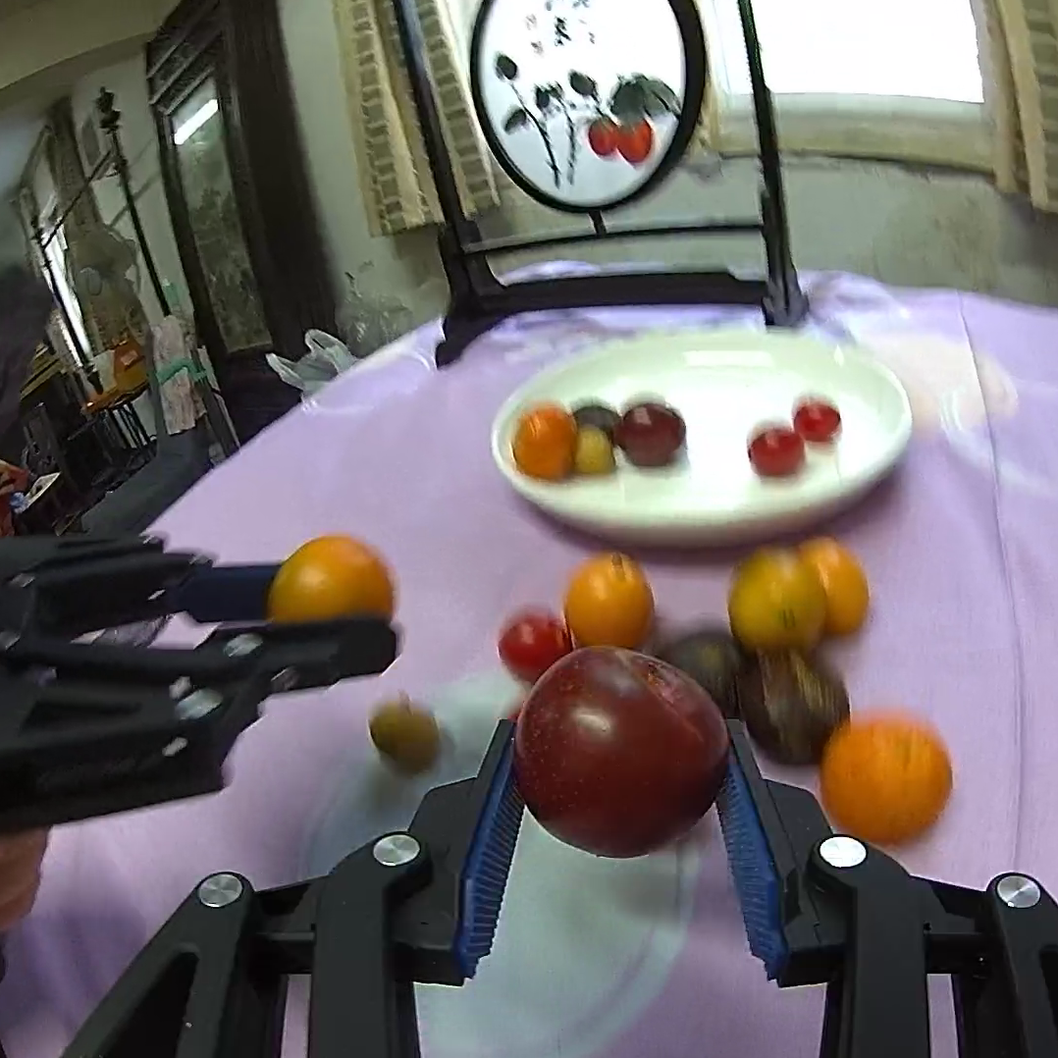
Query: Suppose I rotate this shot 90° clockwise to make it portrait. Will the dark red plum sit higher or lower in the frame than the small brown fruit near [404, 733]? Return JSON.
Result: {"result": "lower"}
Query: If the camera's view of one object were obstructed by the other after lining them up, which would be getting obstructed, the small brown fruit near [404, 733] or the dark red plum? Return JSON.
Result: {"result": "the small brown fruit"}
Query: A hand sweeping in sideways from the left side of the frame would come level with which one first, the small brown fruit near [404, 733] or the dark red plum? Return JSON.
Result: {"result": "the small brown fruit"}
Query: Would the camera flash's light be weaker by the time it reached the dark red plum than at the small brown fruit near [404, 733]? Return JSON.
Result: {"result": "no"}
